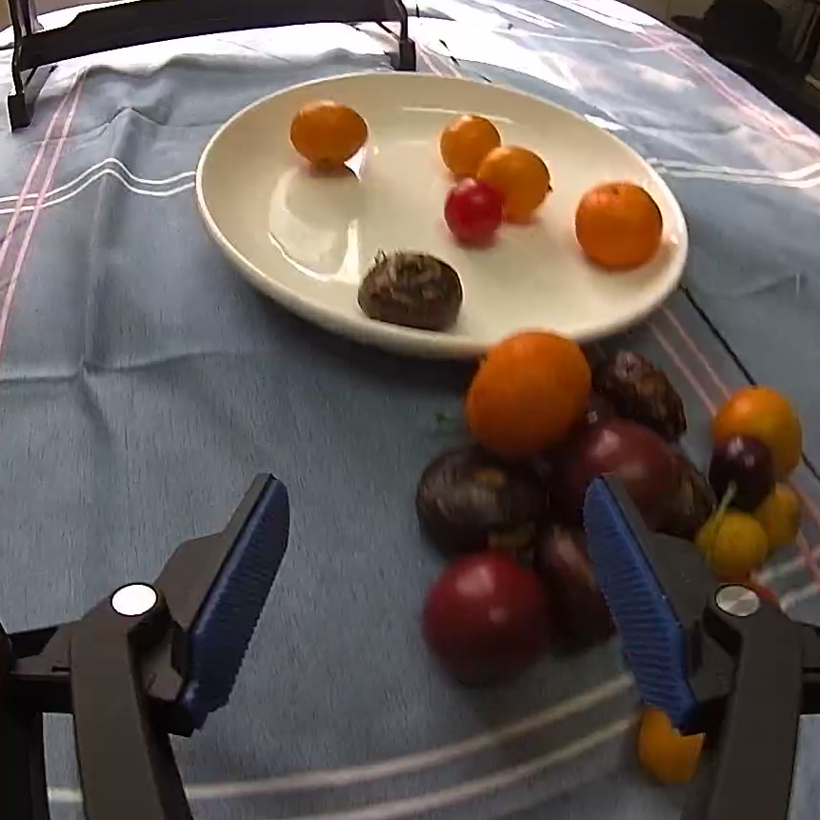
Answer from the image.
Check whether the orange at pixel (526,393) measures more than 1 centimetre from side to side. Yes.
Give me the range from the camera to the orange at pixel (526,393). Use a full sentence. The orange at pixel (526,393) has a depth from the camera of 17.5 centimetres.
